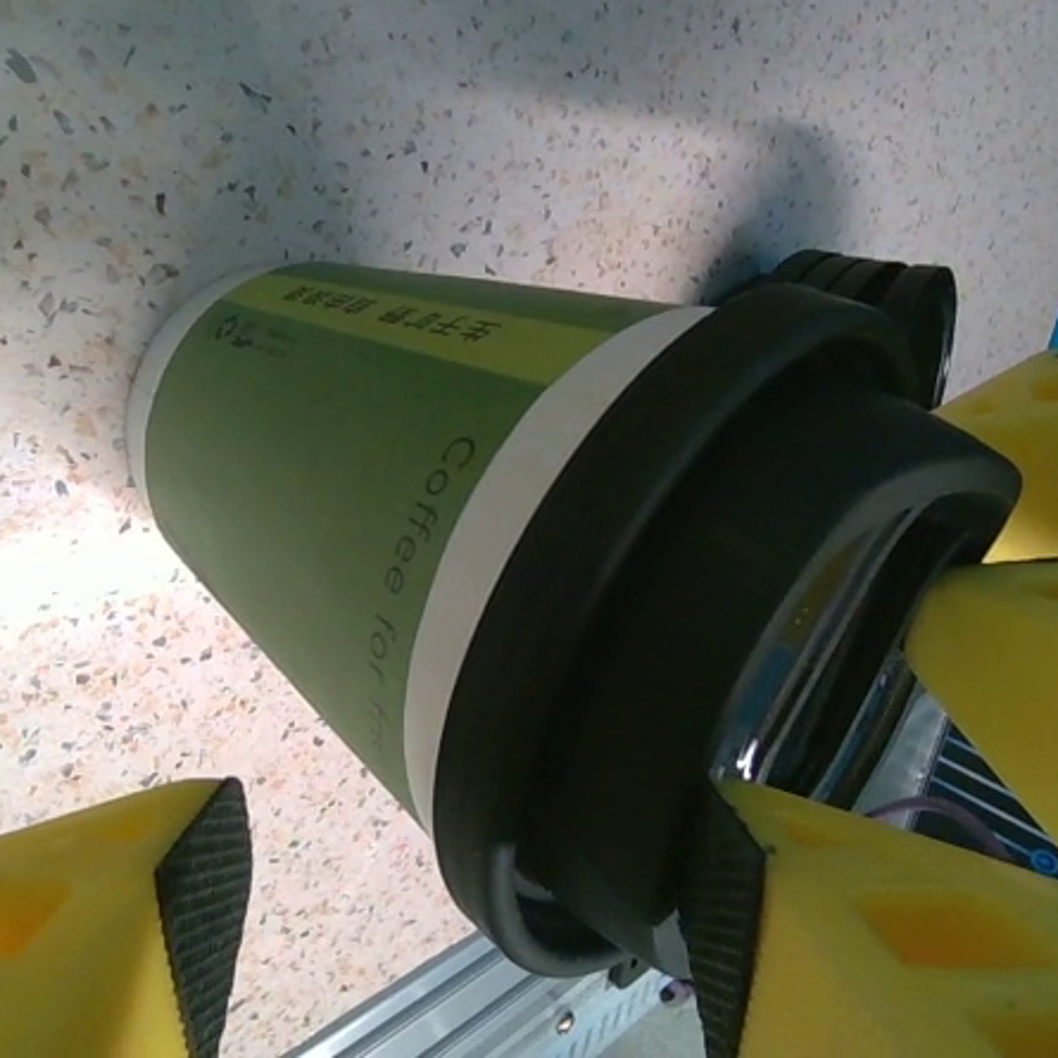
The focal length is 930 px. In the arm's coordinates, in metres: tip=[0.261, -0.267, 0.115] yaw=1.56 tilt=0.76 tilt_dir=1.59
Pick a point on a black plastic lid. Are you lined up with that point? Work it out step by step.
Black plastic lid: pixel (733, 631)
Where the gripper would land if it went straight down: (459, 826)
Offset right in the image ~ 0.018 m
Offset up in the image ~ 0.023 m
Image right, in the arm's axes = (cos(yaw), sin(yaw)) = (cos(1.56), sin(1.56)) = (0.011, 1.000)
Image up, in the arm's axes = (-sin(yaw), cos(yaw)) = (-1.000, 0.011)
Move = offset right * image right + offset up * image up = 0.018 * (0.011, 1.000) + 0.023 * (-1.000, 0.011) = (-0.023, 0.018) m
Goal = tip + move = (0.261, -0.267) + (-0.023, 0.018) = (0.238, -0.249) m
Length of the move = sqrt((-0.023)**2 + 0.018**2) = 0.029 m
Lined up (within 0.02 m)? 0.029 >= 0.02, so no
